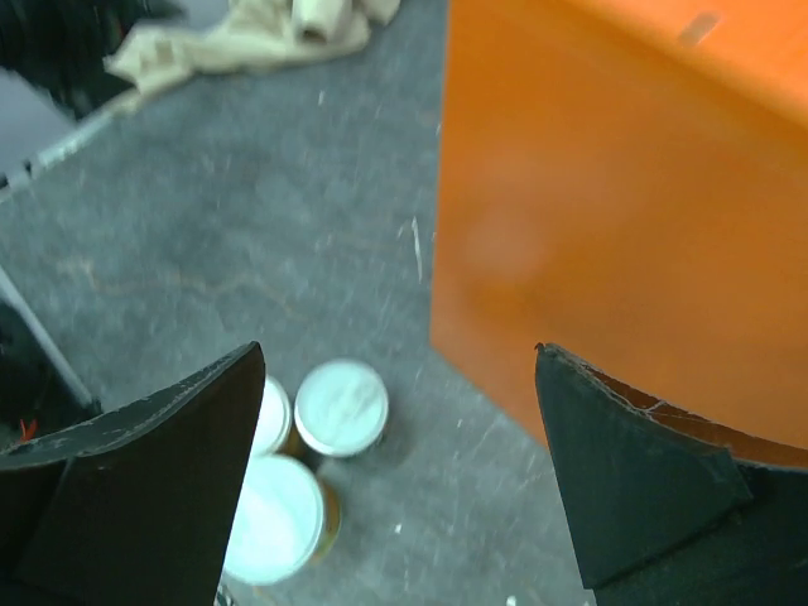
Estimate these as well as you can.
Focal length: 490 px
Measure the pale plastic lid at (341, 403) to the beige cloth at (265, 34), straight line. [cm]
47.5
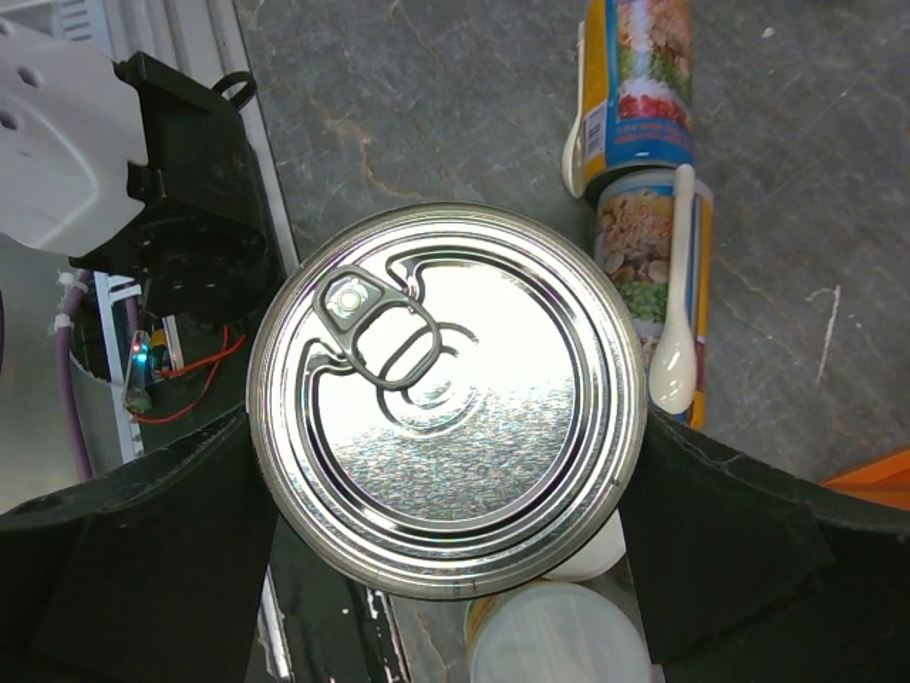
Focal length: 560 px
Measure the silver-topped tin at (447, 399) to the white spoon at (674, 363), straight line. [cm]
19.0
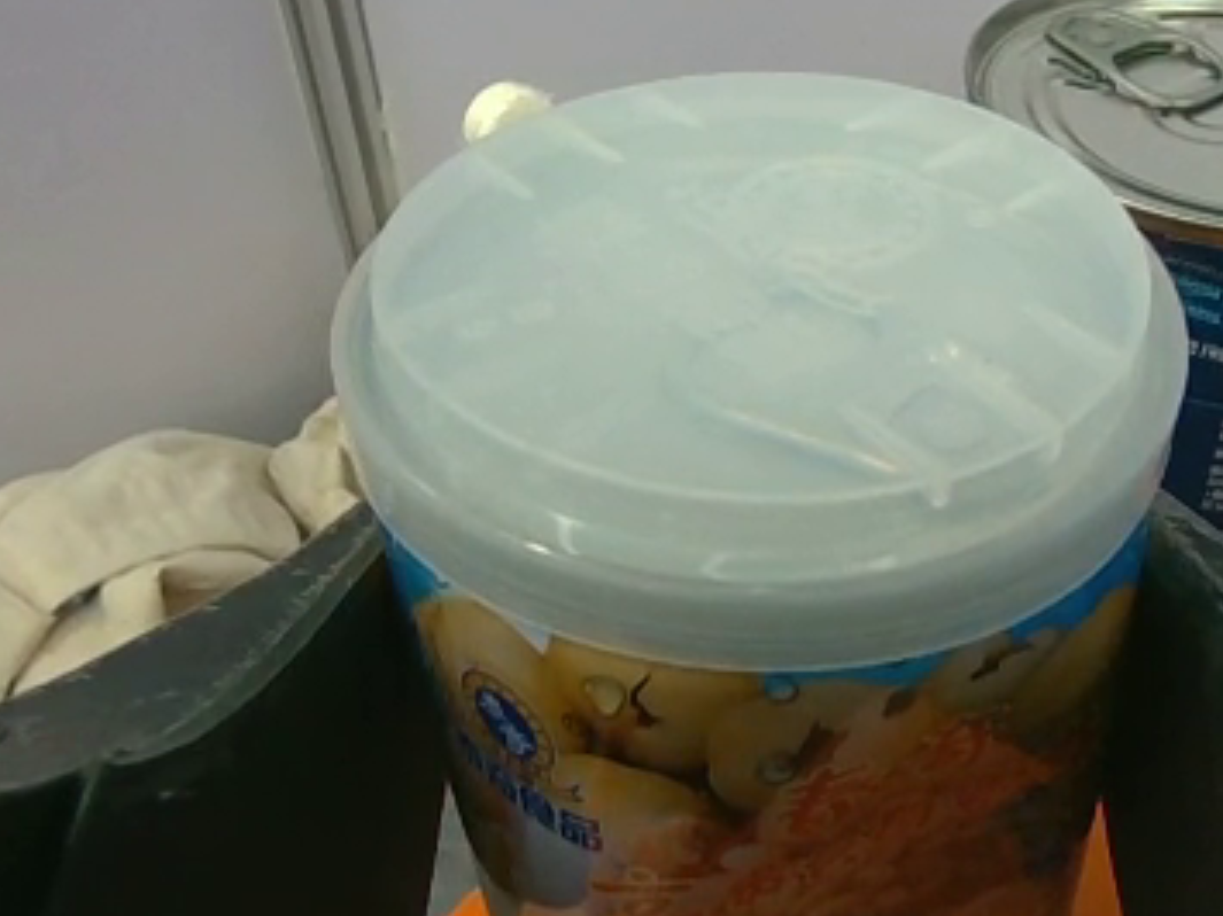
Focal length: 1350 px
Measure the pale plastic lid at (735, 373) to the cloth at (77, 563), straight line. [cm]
57.5
